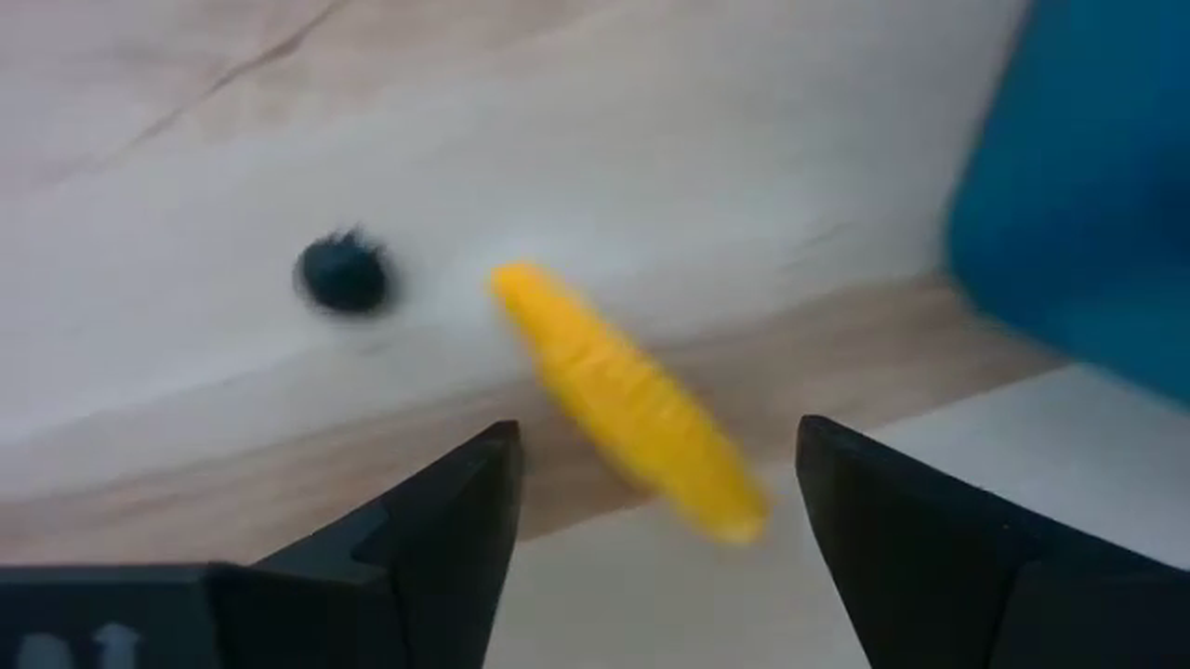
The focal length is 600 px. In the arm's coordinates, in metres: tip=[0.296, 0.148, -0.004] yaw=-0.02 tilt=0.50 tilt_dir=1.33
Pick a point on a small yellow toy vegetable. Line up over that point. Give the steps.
Small yellow toy vegetable: pixel (631, 398)
Spot straight below the gripper: (656, 445)
Offset right in the image ≈ -0.006 m
Offset up in the image ≈ 0.009 m
Image right, in the arm's axes = (cos(yaw), sin(yaw)) = (cos(-0.02), sin(-0.02)) = (1.000, -0.020)
Image up, in the arm's axes = (-sin(yaw), cos(yaw)) = (0.020, 1.000)
Move = offset right * image right + offset up * image up = -0.006 * (1.000, -0.020) + 0.009 * (0.020, 1.000) = (-0.006, 0.009) m
Target = tip + move = (0.296, 0.148) + (-0.006, 0.009) = (0.290, 0.157) m
Length of the move = sqrt((-0.006)^2 + 0.009^2) = 0.011 m
Lined up to begin with (within 0.02 m)? 0.011 < 0.02, so yes
